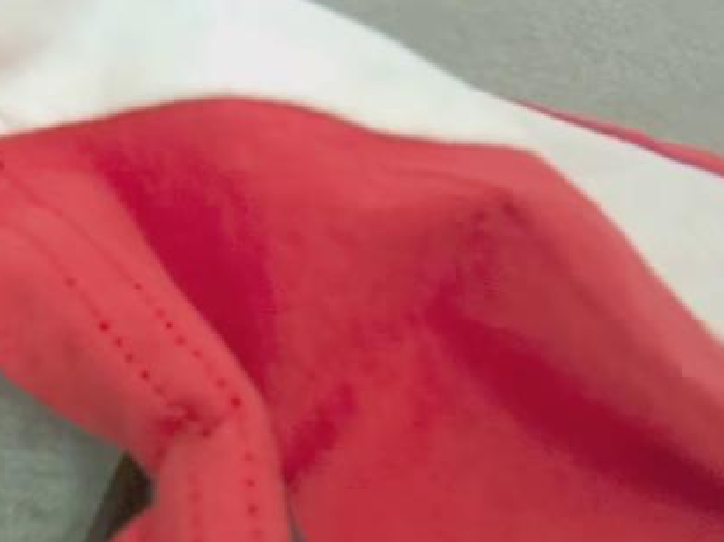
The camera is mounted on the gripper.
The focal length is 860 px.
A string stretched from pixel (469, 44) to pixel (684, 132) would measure 6 cm.
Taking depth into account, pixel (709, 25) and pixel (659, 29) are 3 cm apart.
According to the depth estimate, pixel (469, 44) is 20 cm from the camera.
